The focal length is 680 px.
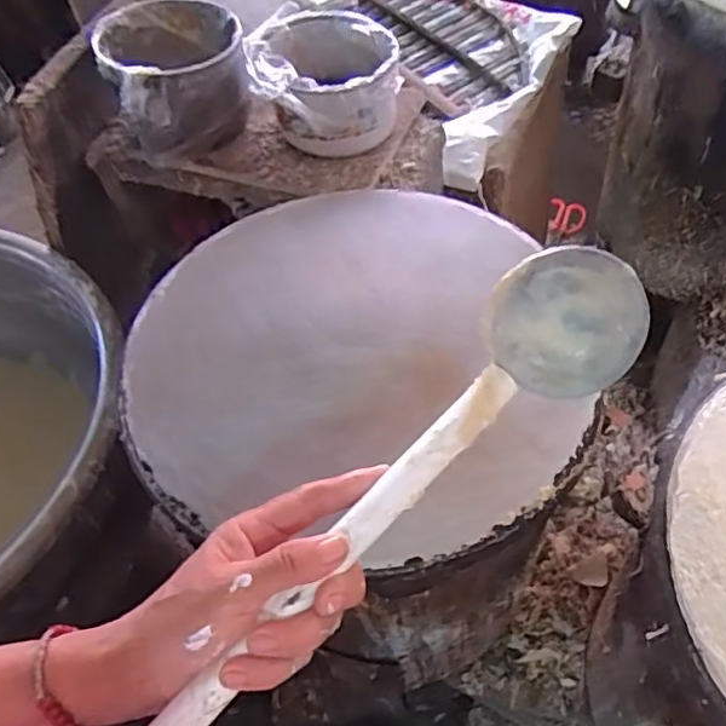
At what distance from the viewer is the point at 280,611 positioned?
0.328 meters

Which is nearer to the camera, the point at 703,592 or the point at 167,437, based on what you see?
the point at 703,592

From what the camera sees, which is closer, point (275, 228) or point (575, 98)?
point (275, 228)

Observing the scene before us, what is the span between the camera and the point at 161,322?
61.6cm

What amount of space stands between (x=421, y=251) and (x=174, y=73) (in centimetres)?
31.6

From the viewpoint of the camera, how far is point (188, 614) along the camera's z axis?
314 millimetres

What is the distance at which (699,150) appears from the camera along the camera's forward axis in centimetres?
91.7

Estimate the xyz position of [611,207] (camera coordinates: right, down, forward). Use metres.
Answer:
(0.445, -0.276, 1.171)

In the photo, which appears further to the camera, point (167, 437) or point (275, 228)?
point (275, 228)

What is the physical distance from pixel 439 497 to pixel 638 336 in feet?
0.626

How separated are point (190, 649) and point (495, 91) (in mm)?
968

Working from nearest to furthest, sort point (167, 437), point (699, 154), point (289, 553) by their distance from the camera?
point (289, 553) < point (167, 437) < point (699, 154)

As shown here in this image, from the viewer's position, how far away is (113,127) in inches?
34.60

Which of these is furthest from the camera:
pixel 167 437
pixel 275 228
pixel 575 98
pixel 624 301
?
pixel 575 98

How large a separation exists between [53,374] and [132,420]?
52.1 centimetres

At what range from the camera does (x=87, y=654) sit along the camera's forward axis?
32.4cm

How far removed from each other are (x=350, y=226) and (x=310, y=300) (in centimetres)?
9.4

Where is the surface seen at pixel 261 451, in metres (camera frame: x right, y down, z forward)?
(-0.072, 0.068, 0.524)

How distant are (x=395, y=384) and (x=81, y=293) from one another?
468 mm

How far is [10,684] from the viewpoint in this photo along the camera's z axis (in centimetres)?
32.0

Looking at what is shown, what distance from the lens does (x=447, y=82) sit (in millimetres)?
1106

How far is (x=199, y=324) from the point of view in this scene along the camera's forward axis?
609mm

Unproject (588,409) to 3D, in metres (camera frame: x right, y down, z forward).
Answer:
(0.182, 0.037, 0.518)
